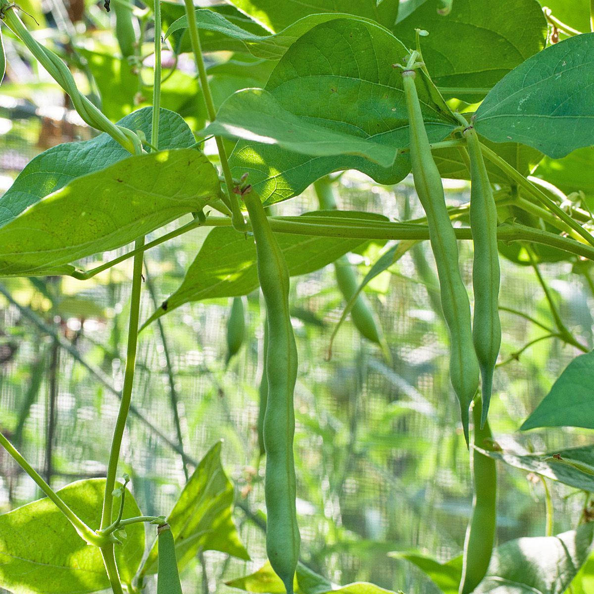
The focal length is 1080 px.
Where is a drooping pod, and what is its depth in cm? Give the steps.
Position in the image: (443, 253)
Opposite edges: (408, 69), (467, 440)
Size in pixels = √((467 - 408)² + (440 - 69)²) = 376 px
True size ≈ 12.4 cm
Depth = focal length · true size / size in pixels = 1080 · 12.4 / 376 = 35.6 cm
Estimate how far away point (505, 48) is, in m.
0.463
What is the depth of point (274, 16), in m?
0.489
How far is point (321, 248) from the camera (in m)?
0.490
